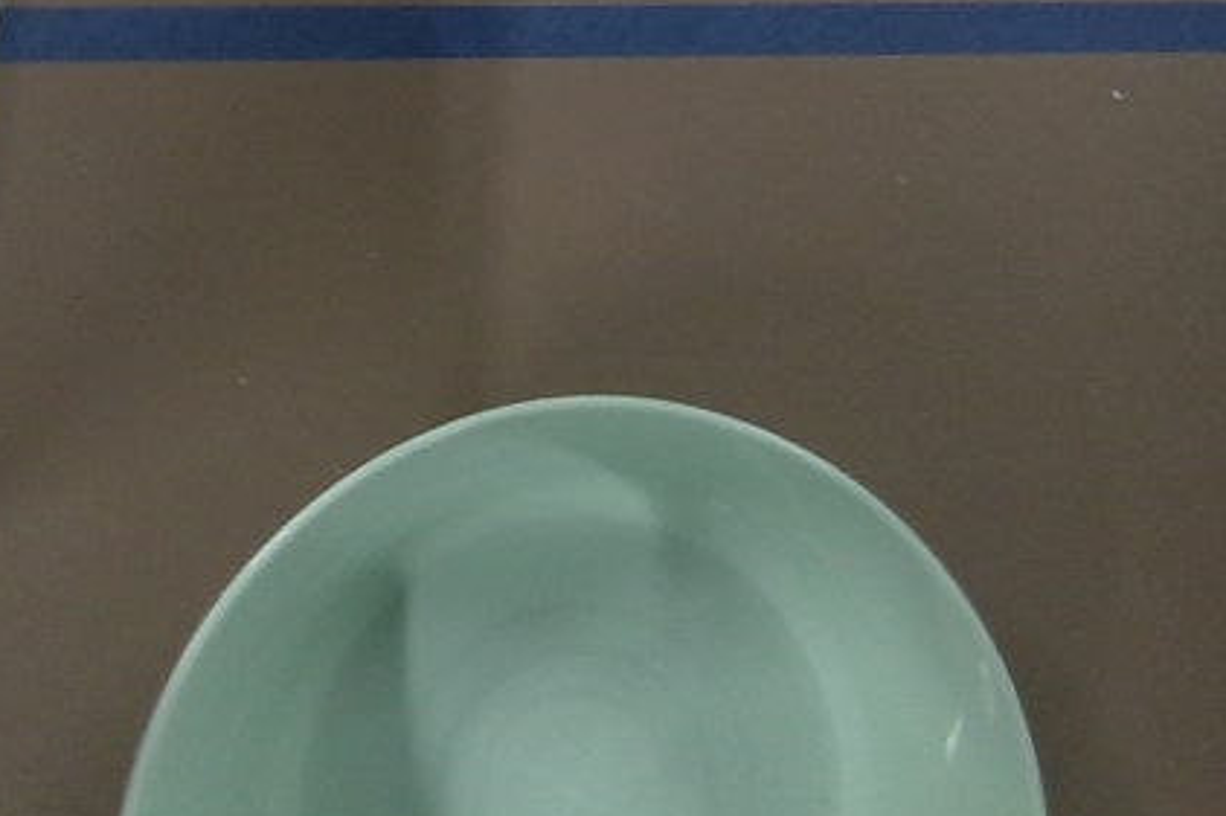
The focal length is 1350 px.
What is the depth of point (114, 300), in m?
0.223
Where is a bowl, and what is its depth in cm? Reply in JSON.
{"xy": [594, 646], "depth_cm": 21.8}
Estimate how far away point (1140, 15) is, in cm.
25.2
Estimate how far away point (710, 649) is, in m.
0.219
